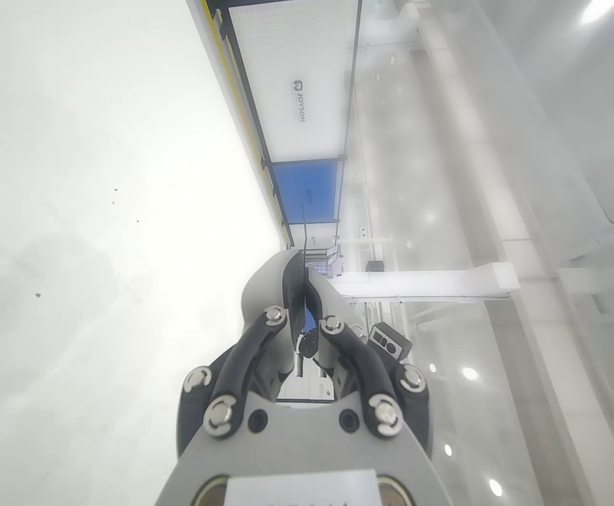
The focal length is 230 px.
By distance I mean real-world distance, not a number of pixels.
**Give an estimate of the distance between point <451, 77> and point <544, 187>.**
Approximately 2.93 m.

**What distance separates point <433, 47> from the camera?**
Estimated at 4.50 m.

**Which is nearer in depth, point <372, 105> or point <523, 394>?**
Point <523, 394> is in front.

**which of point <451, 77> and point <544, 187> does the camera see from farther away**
That would be point <451, 77>.

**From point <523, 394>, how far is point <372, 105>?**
7.88 m

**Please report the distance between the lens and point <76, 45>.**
I'd say 0.14 m.

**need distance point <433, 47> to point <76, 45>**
I'd say 6.96 m.

